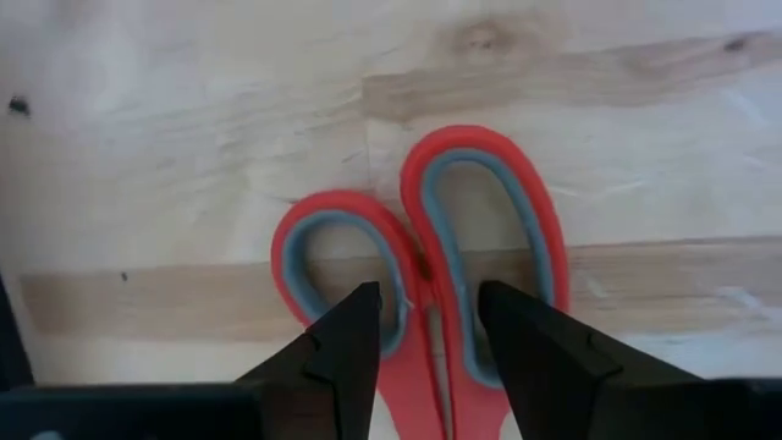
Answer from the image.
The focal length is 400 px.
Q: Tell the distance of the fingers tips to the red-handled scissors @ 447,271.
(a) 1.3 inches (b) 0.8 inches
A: (b)
